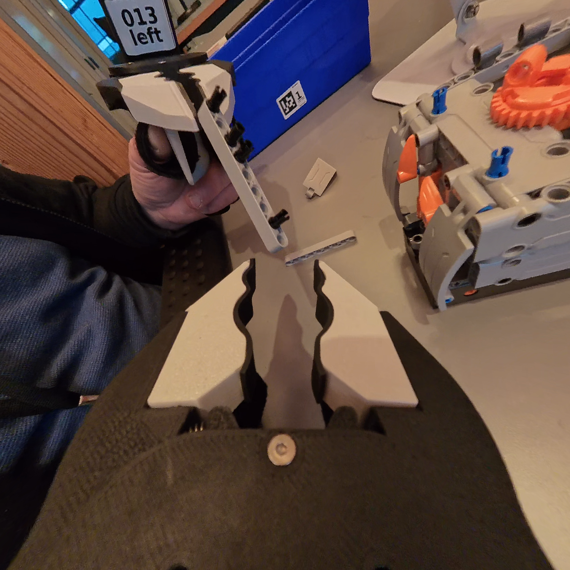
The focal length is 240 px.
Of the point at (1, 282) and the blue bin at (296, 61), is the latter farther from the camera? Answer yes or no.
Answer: yes
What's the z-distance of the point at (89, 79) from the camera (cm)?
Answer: 350.8 cm
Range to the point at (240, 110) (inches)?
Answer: 13.1 in
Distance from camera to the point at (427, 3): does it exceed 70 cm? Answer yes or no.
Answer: no
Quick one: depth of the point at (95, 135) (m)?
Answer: 0.546 m
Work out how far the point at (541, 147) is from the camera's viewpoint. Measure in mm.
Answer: 78 mm
